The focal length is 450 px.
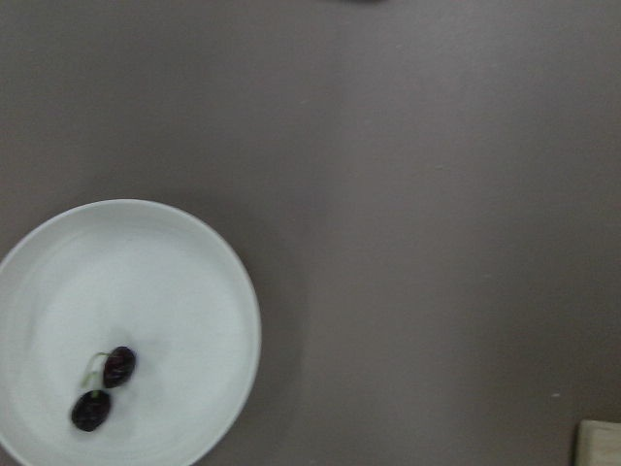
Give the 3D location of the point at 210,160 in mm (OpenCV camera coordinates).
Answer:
(-81, -56, 357)

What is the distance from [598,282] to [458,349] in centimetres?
12.1

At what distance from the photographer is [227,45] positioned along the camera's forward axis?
1.207 feet

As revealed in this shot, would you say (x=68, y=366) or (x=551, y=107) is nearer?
(x=68, y=366)

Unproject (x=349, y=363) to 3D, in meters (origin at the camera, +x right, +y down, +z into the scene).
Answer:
(0.029, 0.100, 0.339)

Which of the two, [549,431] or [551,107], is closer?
[549,431]

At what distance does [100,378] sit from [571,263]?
369 mm

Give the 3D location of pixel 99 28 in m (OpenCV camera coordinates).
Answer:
(-0.175, -0.168, 0.370)

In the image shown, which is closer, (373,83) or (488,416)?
(488,416)

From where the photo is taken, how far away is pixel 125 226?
13.33 inches

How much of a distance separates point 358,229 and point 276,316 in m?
0.093

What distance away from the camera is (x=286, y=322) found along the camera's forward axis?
34.2 cm

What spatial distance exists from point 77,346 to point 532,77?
414 mm

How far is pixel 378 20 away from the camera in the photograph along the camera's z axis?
0.370 metres

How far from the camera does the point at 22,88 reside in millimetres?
364

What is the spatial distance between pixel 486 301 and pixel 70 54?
15.26 inches

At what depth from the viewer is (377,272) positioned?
34.7 cm

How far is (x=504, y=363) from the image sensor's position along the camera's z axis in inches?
13.37

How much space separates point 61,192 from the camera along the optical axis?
1.161ft

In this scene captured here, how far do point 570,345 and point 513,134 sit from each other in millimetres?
169

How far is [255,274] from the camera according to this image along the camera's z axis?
346 mm
